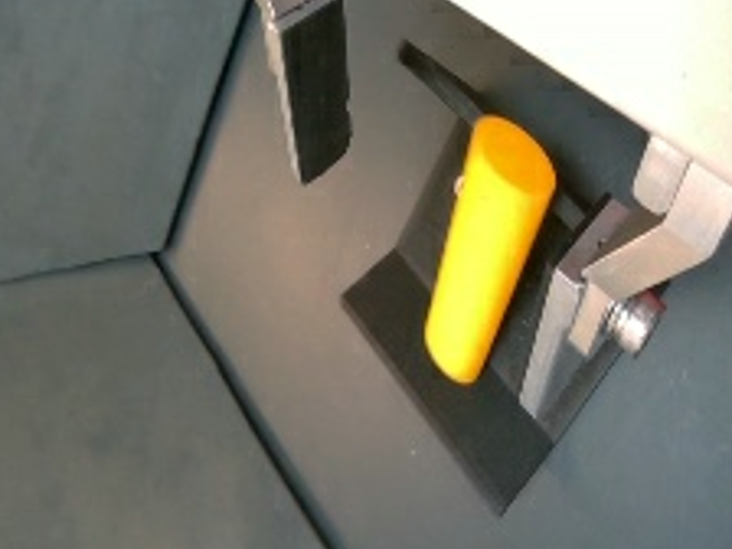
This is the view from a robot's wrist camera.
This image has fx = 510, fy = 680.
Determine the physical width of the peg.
about 3.3 centimetres

